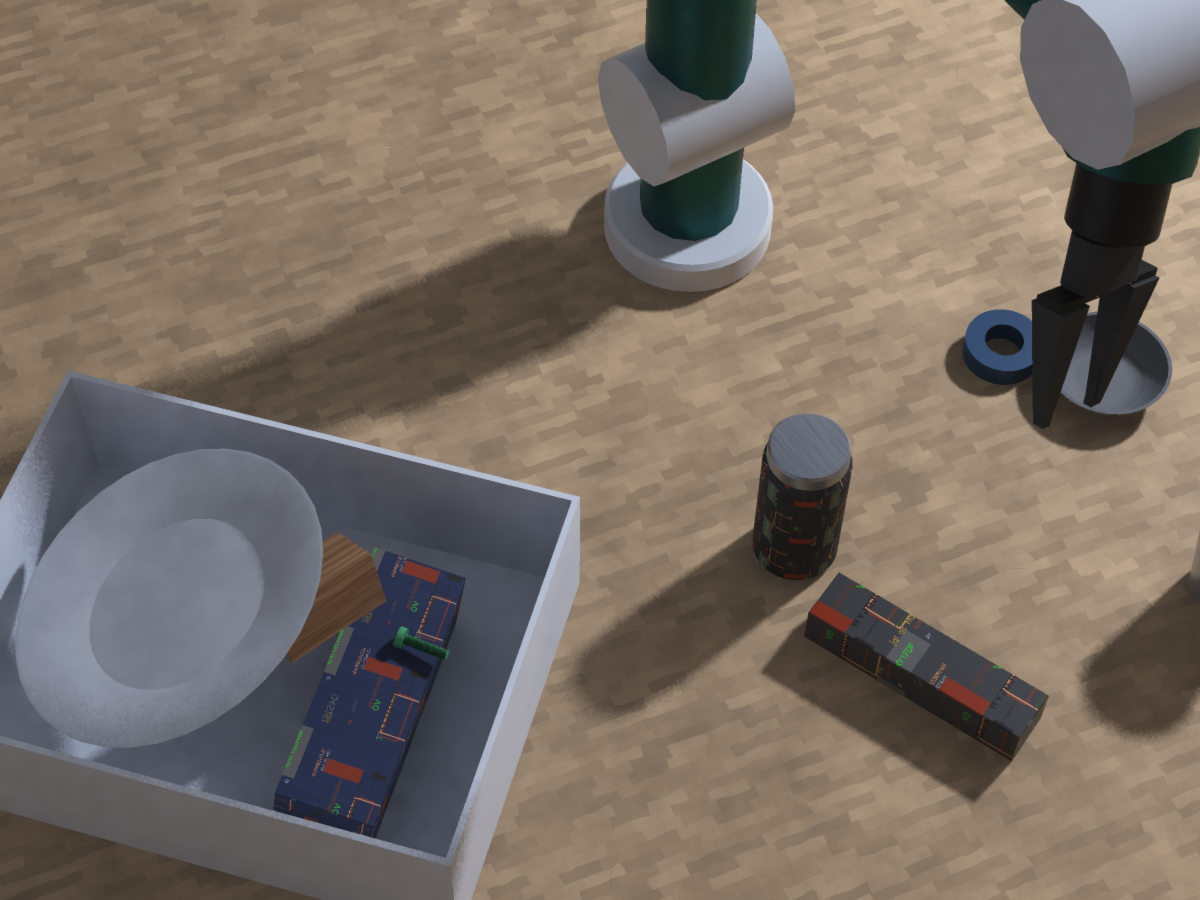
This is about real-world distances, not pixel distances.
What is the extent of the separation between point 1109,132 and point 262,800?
2.491ft

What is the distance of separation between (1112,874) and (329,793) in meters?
0.556

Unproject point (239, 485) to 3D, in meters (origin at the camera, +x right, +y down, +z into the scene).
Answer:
(-0.261, 0.026, 1.652)

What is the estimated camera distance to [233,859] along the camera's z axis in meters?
1.587

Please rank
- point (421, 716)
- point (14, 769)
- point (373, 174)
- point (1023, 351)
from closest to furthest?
1. point (14, 769)
2. point (421, 716)
3. point (1023, 351)
4. point (373, 174)

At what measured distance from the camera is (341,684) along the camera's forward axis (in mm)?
1603

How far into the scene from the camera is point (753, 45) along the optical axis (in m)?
1.774

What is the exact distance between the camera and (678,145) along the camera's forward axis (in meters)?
1.760

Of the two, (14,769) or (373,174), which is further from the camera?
(373,174)

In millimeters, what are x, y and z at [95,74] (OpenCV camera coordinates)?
(-452, -336, 2044)

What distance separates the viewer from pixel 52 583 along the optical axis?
165.8cm

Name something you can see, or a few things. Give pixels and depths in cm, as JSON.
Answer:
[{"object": "jar", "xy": [802, 496], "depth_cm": 165.2}]

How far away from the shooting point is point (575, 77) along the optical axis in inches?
80.62

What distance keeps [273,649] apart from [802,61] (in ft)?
2.664

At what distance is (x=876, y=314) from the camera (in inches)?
74.78

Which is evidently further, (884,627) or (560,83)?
(560,83)

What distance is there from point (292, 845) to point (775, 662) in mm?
397

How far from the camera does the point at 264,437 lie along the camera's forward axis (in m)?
1.699
